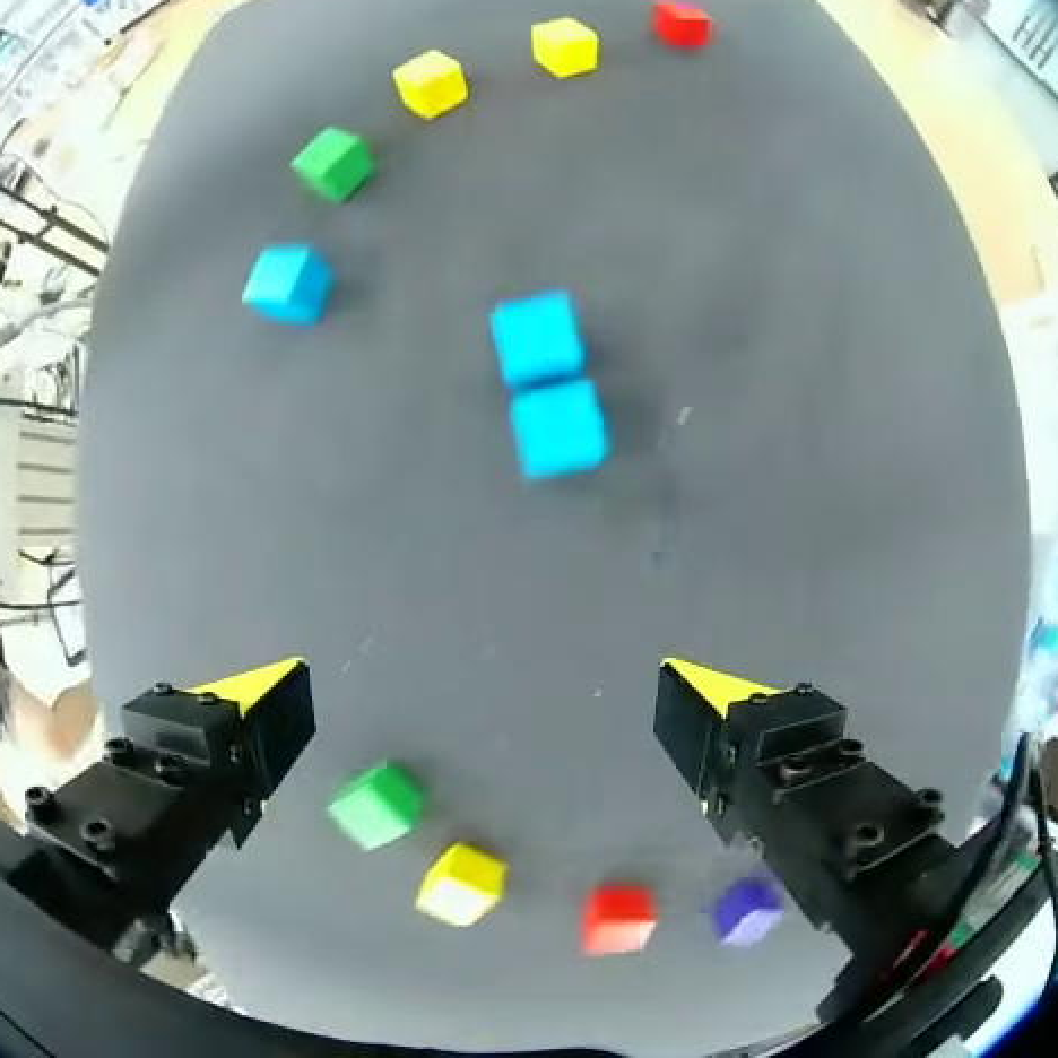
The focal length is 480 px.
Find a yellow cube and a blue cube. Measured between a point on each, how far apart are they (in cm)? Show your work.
Yellow cube: at (464, 887), depth ~ 17.4 cm
Blue cube: at (559, 423), depth ~ 17.9 cm
Offset in the image plane ~ 22.0 cm
Depth offset = 17.9 - 17.4 = 0.5 cm
Distance = sqrt(offset in the image plane**2 + depth offset**2) = sqrt(22.0**2 + 0.5**2) = 22.0 cm
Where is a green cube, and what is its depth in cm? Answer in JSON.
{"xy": [337, 163], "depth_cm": 19.9}
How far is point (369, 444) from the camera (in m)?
0.22
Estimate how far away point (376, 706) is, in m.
0.21
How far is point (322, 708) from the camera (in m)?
0.22
